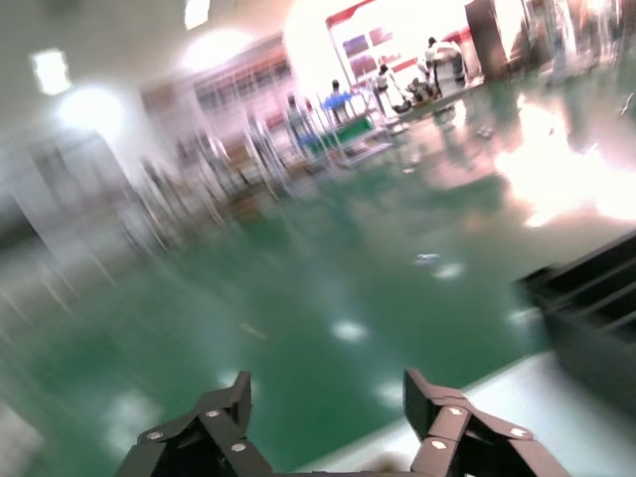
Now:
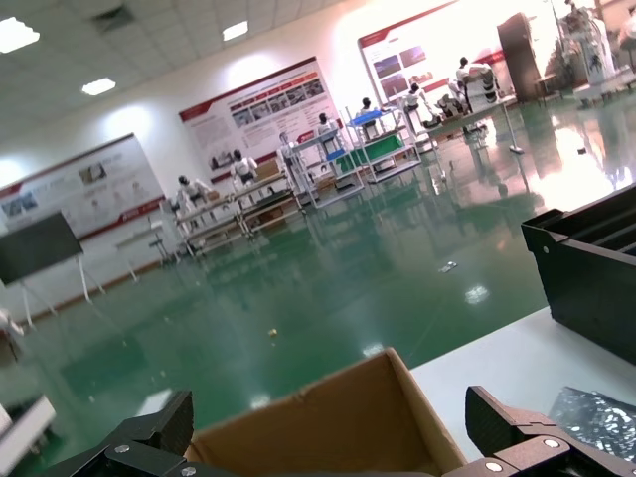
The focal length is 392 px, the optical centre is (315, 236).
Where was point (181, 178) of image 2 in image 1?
[146, 166]
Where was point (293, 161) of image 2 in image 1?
[263, 147]
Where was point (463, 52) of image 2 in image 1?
[431, 33]
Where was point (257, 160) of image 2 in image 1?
[226, 144]
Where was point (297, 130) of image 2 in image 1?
[266, 113]
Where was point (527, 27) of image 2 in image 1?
[492, 5]
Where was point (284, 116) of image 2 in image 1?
[252, 99]
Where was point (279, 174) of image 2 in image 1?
[250, 160]
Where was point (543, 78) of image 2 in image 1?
[509, 60]
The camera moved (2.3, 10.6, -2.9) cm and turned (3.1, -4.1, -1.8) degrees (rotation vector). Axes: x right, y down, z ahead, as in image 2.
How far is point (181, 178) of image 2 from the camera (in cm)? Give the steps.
Match in image 1: (146, 166)
Lens distortion: small
Corrected for the turn = (146, 166) rotated by (-3.1, 4.1, 1.8) degrees = (181, 185)
Parallax in y = 185 - 178 = 7 px, too small to triangulate
Estimated depth ≈ 667.4 cm
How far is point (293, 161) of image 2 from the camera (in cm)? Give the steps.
Match in image 1: (263, 147)
Lens distortion: small
Corrected for the turn = (263, 147) rotated by (-3.1, 4.1, 1.8) degrees = (294, 168)
Parallax in y = 168 - 161 = 7 px, too small to triangulate
Estimated depth ≈ 661.7 cm
